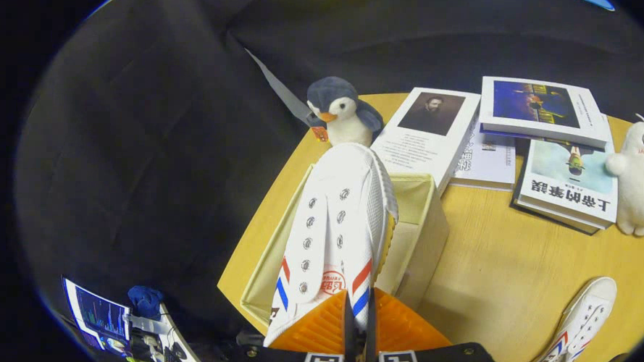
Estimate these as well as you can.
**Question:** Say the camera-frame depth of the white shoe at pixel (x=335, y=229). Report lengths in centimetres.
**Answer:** 14.5

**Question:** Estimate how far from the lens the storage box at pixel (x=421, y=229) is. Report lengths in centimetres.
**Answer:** 21.9

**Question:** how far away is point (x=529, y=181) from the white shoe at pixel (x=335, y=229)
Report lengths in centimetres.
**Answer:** 30.5

